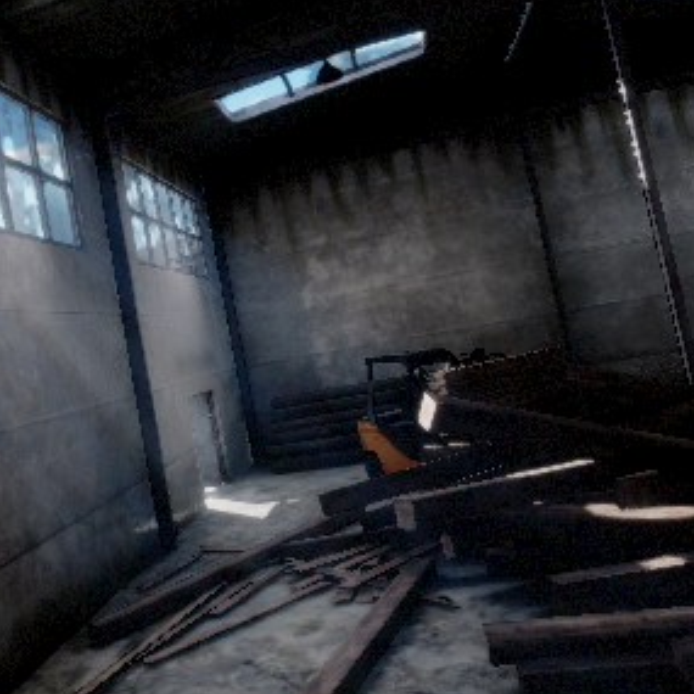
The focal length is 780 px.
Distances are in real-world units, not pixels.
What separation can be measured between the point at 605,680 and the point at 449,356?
7.66m

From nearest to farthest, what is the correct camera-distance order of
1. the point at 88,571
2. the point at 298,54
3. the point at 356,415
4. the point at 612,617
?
the point at 612,617
the point at 88,571
the point at 298,54
the point at 356,415

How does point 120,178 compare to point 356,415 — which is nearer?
point 120,178

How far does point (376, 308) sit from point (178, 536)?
891cm

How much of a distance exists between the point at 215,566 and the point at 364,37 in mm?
8049

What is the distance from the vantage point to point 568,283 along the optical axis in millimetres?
19951

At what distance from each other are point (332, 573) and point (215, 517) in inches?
204

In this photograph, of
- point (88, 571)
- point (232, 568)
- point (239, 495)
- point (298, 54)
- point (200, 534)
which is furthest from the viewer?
point (239, 495)

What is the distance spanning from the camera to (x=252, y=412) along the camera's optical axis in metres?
20.4

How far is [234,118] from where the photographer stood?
17.2 metres

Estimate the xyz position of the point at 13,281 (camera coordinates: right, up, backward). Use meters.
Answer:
(-3.99, 0.78, -8.73)

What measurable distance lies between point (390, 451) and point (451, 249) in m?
7.05

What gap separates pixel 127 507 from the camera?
11251mm

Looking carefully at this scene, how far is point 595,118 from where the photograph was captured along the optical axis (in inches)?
779

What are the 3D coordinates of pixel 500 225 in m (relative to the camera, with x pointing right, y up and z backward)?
(3.58, 3.04, -19.99)

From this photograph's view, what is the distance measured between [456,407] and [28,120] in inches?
295

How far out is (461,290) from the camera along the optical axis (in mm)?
20106

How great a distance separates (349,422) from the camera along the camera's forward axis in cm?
1829

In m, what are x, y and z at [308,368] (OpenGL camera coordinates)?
(-1.11, -0.52, -20.39)

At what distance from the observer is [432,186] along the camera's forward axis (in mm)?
20051

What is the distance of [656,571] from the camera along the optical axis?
23.2 ft

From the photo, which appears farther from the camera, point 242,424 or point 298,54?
point 242,424

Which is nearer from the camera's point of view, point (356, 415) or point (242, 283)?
point (356, 415)
